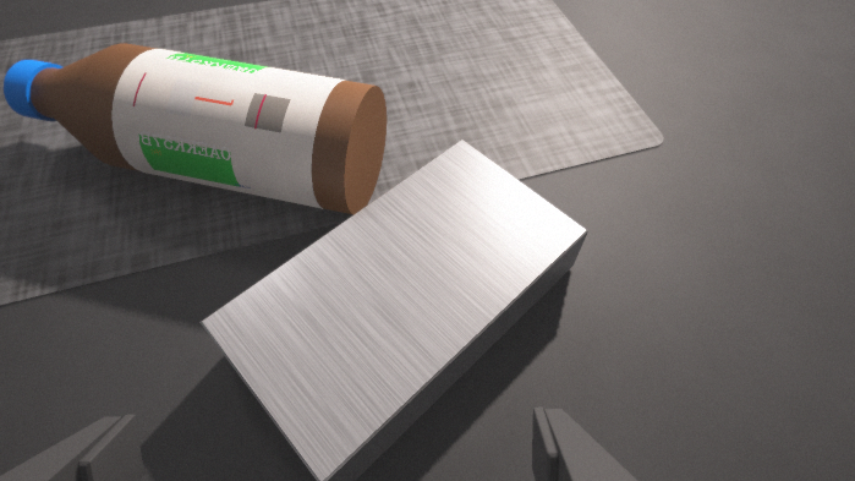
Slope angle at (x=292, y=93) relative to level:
4 deg
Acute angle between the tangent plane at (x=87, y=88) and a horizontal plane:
33 deg
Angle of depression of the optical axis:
56 deg
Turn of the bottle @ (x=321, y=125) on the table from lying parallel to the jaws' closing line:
14 deg
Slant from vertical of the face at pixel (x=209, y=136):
37 deg
